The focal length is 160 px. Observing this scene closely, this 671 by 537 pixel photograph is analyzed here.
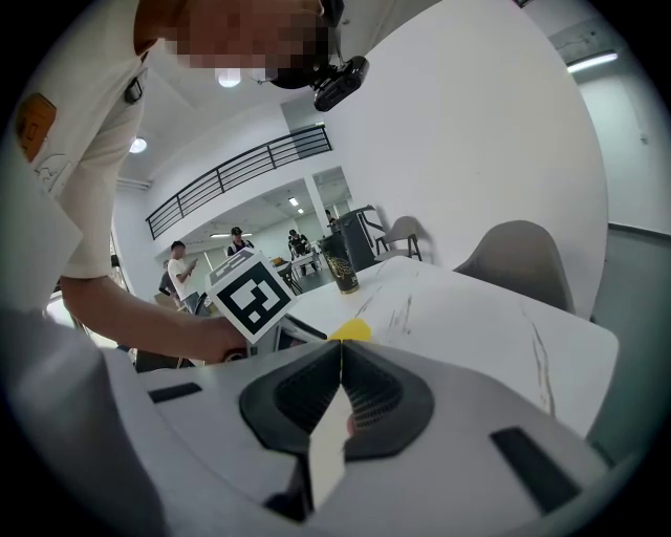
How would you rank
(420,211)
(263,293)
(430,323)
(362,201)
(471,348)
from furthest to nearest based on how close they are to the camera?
(362,201)
(420,211)
(430,323)
(471,348)
(263,293)

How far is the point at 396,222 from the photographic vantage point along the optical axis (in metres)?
1.877

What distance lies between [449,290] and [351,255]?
82.67 inches

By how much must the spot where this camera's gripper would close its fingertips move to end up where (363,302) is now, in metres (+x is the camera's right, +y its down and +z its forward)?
(0.065, 0.051, 0.310)

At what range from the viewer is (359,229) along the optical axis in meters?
2.335

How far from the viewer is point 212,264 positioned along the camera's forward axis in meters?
5.982

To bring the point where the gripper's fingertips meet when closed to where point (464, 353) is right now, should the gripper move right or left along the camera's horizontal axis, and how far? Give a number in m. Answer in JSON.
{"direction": "right", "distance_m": 0.180}

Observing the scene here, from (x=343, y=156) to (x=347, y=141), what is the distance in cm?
58.3

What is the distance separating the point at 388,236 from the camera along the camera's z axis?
76.32 inches

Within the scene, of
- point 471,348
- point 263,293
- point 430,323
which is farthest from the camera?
point 430,323

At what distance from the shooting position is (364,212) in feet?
7.671

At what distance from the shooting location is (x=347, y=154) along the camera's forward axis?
286.0 cm

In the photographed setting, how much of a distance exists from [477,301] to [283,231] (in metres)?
7.524

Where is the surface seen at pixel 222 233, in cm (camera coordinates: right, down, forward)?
(-452.5, -115.5, 519.0)

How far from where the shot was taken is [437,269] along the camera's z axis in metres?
0.431

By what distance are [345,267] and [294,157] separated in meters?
4.313

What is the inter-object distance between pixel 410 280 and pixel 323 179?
4.706 m

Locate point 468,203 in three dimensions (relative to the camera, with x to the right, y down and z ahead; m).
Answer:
(0.959, -0.453, 0.980)

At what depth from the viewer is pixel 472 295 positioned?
0.271 m

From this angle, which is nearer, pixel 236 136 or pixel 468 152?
pixel 468 152

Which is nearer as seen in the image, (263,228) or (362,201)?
(362,201)

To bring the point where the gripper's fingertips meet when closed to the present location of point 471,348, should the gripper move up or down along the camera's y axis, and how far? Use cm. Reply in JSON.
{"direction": "down", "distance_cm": 6.9}

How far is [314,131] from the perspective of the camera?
139.00 inches

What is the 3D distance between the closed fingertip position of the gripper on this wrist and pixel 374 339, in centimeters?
20.3

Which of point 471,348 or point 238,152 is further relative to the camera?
point 238,152

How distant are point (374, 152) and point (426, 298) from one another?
227.5 centimetres

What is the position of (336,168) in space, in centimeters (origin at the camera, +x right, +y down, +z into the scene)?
(-14.2, -239.4, 364.6)
